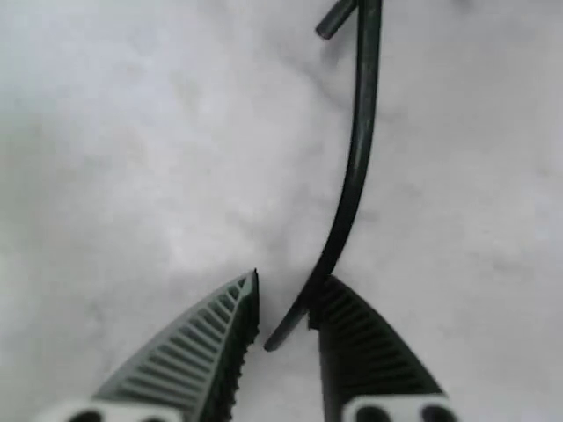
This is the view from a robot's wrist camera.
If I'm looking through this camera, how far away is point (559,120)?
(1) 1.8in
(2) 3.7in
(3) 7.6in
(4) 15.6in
(2)
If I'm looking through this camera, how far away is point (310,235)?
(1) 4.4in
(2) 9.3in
(1)
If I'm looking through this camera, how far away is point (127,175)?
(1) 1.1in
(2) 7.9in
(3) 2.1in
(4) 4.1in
(4)
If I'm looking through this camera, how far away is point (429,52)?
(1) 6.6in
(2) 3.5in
(2)
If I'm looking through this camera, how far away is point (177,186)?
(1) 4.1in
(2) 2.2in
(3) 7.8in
(1)
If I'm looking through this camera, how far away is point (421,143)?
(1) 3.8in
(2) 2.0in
(1)
